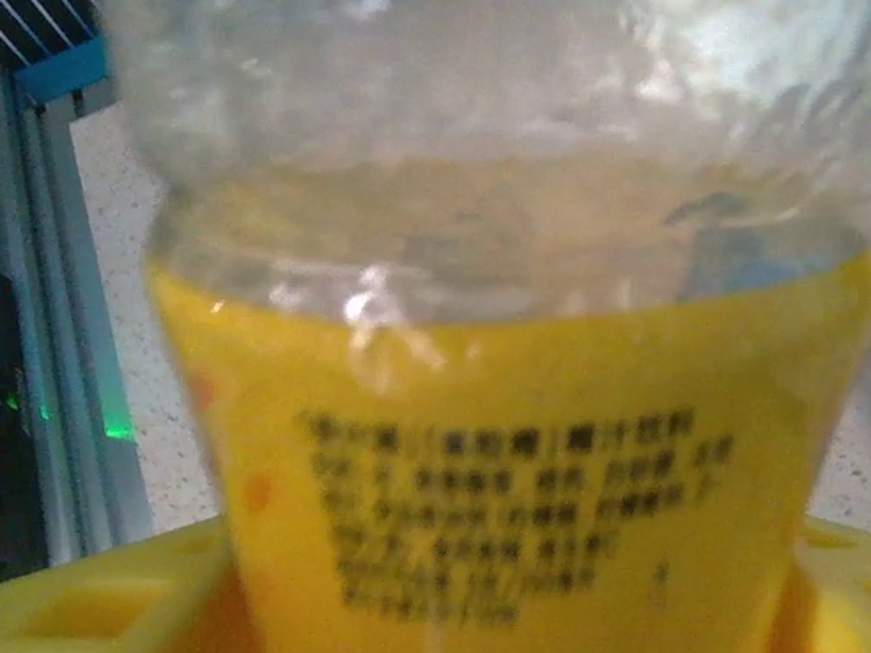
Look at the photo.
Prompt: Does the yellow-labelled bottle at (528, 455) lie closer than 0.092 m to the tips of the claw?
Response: yes

